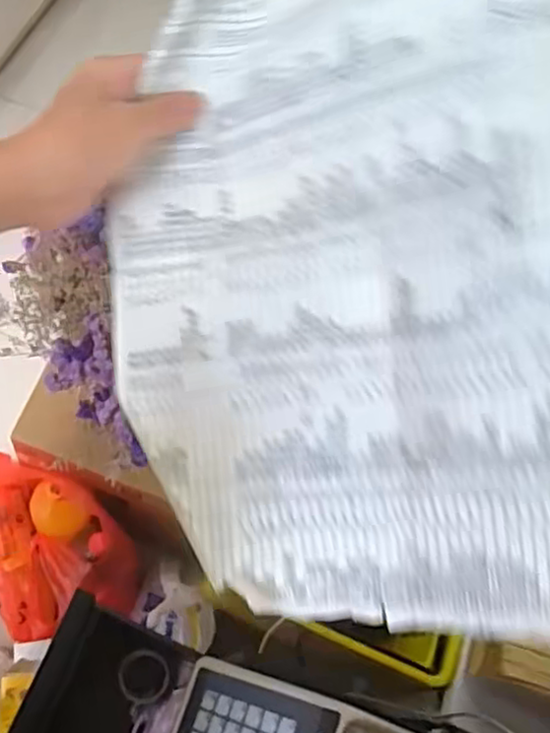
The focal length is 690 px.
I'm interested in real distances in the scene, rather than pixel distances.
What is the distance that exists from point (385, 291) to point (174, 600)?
2.289 feet

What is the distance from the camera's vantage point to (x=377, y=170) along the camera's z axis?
0.370m

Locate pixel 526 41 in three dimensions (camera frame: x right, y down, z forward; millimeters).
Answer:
(107, -144, 340)

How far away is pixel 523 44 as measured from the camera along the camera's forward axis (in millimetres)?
340

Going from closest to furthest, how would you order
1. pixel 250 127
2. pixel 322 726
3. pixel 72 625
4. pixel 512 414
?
pixel 512 414
pixel 250 127
pixel 322 726
pixel 72 625

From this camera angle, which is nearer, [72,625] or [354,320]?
[354,320]

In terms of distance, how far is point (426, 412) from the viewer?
1.193 feet

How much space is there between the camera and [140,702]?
0.652 m

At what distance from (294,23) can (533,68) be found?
0.131 meters

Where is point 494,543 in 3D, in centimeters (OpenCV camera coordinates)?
(10.1, 8.6, 35.6)

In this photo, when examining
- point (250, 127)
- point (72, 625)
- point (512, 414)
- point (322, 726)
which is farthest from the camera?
point (72, 625)

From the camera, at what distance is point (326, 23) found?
1.243 ft

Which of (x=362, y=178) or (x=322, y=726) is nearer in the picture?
(x=362, y=178)

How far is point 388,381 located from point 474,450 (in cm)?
5.3

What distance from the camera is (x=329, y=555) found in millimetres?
362

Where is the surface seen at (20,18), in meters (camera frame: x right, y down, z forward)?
(-0.625, -0.846, 1.605)

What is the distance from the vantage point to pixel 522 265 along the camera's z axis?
0.339 m

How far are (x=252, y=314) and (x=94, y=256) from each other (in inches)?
11.89

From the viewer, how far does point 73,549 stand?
1007mm

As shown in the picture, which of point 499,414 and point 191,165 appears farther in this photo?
point 191,165

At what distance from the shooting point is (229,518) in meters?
0.362

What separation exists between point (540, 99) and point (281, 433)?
0.191 metres

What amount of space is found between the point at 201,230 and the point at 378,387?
0.134 m
